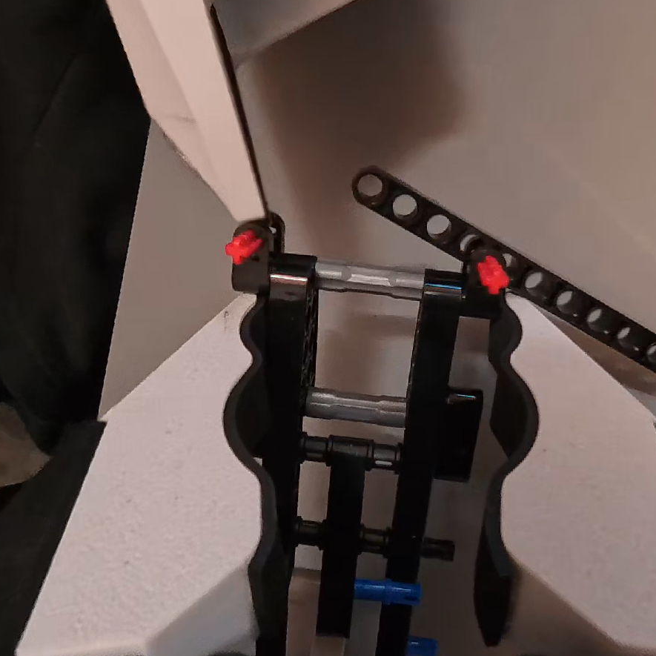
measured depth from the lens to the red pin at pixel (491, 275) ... 12 centimetres
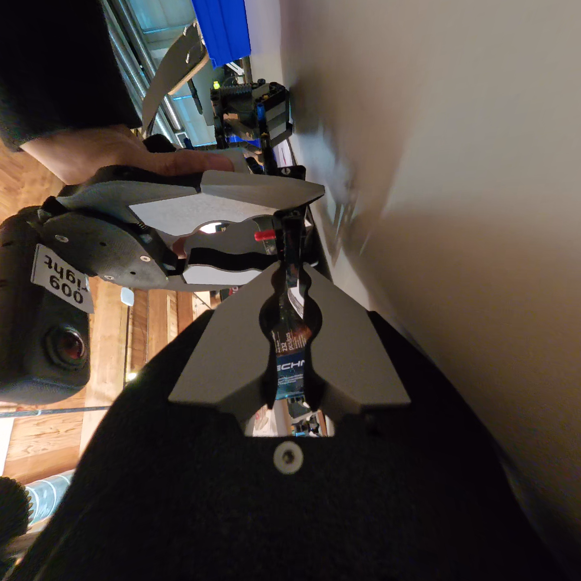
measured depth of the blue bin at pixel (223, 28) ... 53 centimetres
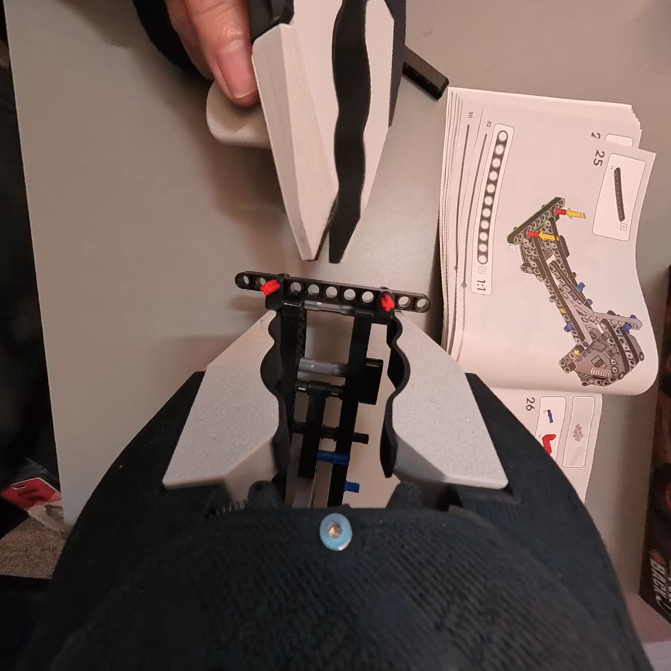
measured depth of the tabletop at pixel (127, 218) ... 17 centimetres
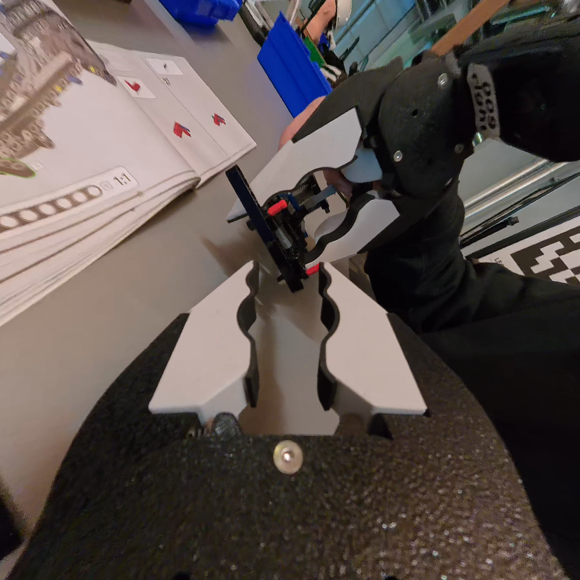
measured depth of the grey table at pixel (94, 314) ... 12 centimetres
